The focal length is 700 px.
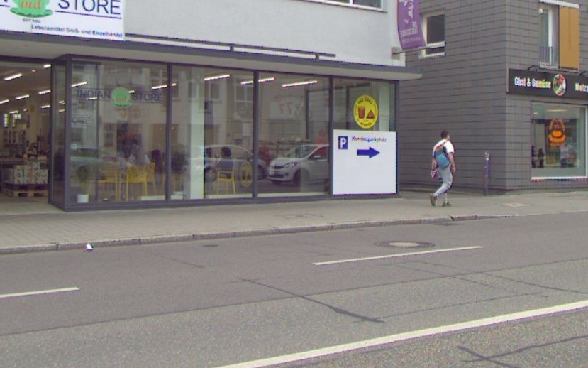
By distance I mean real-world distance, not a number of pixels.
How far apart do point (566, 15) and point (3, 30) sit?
1710 cm

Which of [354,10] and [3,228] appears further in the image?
[354,10]

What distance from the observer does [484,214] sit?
572 inches

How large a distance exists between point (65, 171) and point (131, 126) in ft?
37.2

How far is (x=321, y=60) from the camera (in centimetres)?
1536

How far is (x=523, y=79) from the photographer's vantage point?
68.3 ft

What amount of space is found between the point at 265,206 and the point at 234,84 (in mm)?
6518

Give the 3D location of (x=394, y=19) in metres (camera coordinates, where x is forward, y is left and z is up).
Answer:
(17.67, -2.51, 3.98)

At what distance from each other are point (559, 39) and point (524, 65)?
1.90 meters

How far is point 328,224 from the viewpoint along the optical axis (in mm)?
12367

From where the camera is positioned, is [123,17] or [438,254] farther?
[123,17]

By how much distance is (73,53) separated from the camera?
13947 mm

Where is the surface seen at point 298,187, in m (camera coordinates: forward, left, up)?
(17.11, -0.06, -0.06)

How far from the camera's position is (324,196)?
1655 centimetres

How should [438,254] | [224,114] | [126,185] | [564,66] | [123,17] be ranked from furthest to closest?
[564,66], [224,114], [126,185], [123,17], [438,254]

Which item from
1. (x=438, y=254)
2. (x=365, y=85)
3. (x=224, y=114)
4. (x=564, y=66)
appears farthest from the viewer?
(x=564, y=66)

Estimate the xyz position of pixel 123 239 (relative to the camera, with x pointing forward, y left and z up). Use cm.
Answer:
(1025, 254, -80)

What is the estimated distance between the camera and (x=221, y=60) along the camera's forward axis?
1533 centimetres

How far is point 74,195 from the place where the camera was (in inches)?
541

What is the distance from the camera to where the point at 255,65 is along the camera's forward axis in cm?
1586

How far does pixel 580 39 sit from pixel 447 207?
34.9ft

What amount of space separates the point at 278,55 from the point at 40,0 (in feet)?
16.7

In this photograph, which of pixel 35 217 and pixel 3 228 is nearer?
pixel 3 228
